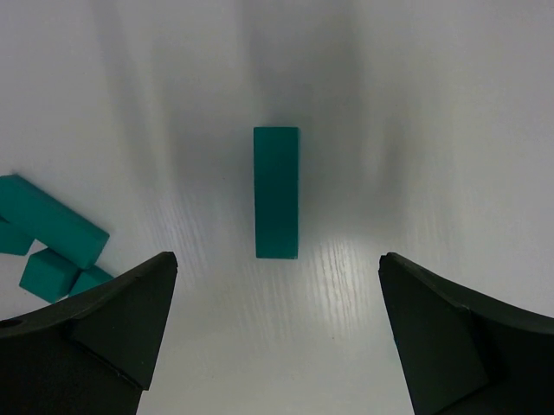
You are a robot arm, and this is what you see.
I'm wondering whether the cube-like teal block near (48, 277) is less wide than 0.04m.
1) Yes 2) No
1
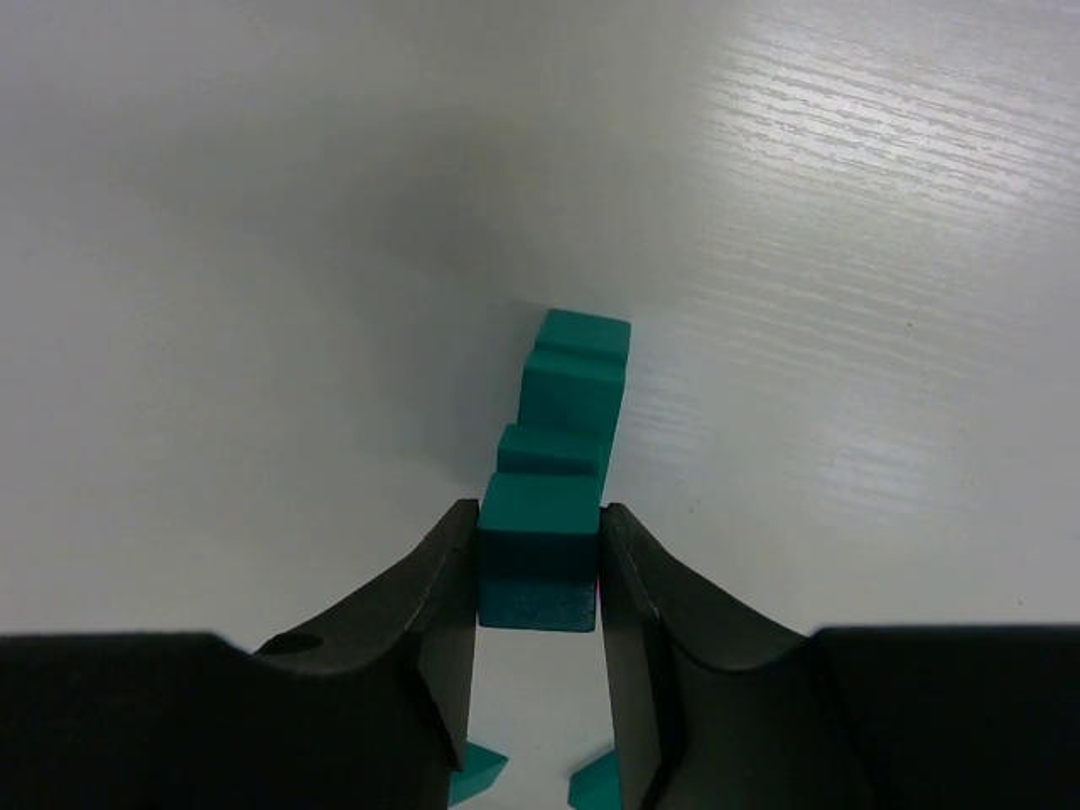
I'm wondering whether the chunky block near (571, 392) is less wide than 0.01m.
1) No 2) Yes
1
